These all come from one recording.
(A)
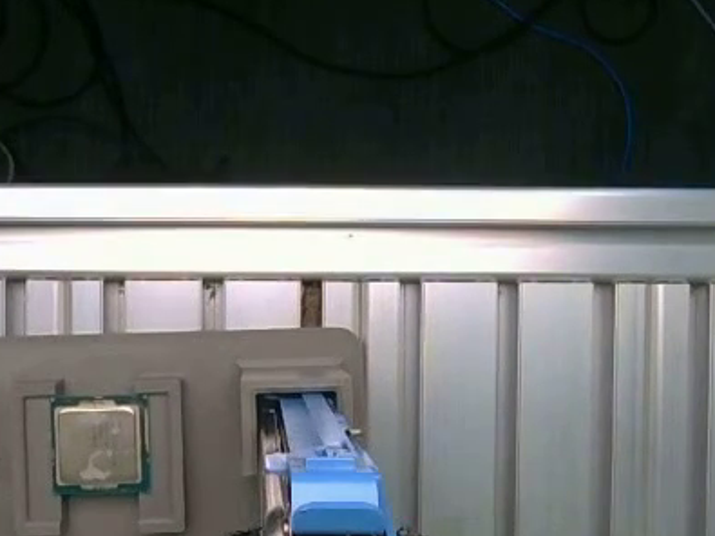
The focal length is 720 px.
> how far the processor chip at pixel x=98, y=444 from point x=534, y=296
18.2 cm
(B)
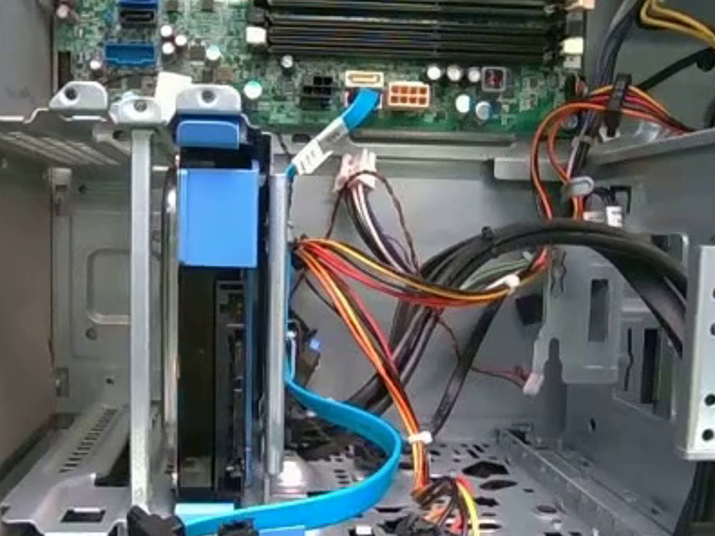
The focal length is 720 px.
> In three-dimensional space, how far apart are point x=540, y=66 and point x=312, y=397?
20.1 cm
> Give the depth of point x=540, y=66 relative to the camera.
35.2 cm
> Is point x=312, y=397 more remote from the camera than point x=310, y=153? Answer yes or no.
No
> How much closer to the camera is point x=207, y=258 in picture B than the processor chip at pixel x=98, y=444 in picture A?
6.2 cm
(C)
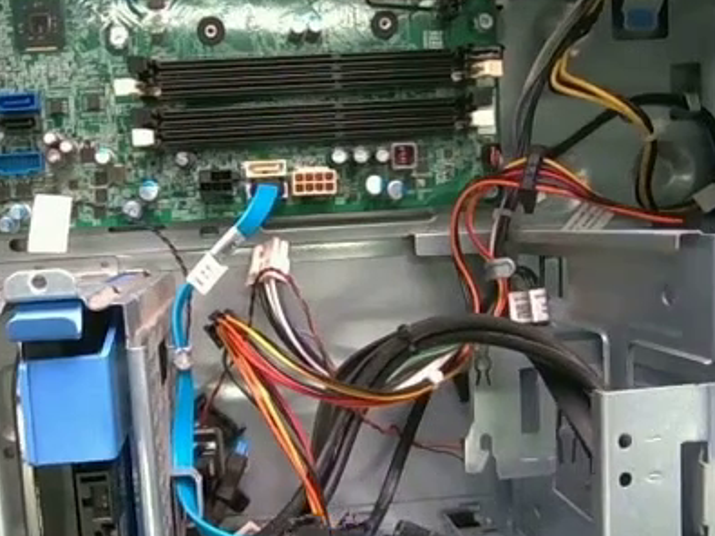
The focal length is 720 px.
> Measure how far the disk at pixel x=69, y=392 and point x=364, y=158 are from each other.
17.8 cm
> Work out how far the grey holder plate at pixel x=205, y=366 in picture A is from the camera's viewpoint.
27.5 cm
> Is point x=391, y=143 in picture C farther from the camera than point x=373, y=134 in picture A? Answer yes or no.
No
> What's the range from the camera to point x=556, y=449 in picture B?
36.0 cm
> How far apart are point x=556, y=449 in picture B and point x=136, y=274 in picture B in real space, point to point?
24.5 cm
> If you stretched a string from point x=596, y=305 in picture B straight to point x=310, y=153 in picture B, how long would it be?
13.9 cm
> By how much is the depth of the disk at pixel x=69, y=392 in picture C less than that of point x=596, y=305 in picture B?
14.8 cm
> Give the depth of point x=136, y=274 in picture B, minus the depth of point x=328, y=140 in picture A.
-90.3 cm
